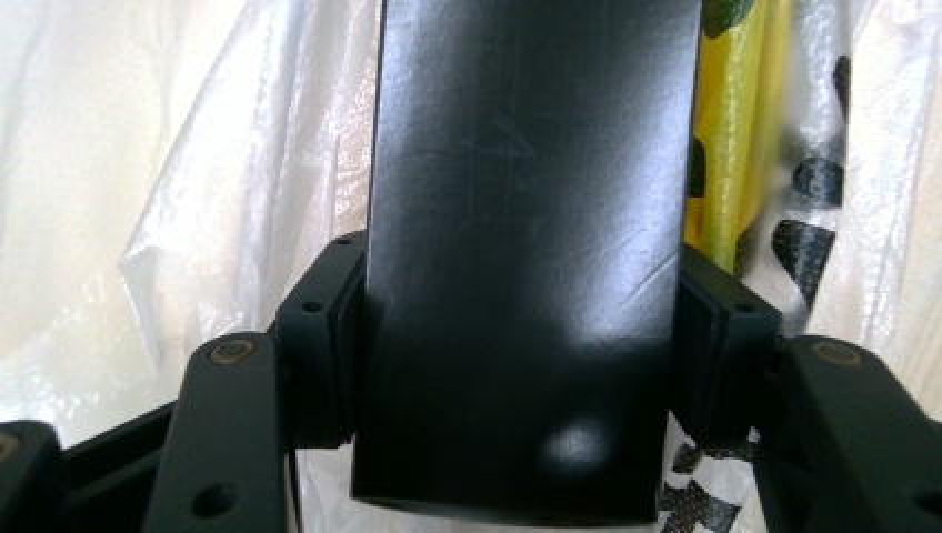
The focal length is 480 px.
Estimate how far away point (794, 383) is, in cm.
6.7
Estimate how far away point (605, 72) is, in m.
0.08
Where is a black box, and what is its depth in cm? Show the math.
Pixel: (523, 243)
Opposite edges: (368, 244), (676, 268)
Size in the image = sqrt((676 - 368)**2 + (268 - 244)**2) = 309 px
True size ~ 5.2 cm
Depth = focal length * true size / size in the image = 480 * 5.2 / 309 = 8.1 cm
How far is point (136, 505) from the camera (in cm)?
6.4
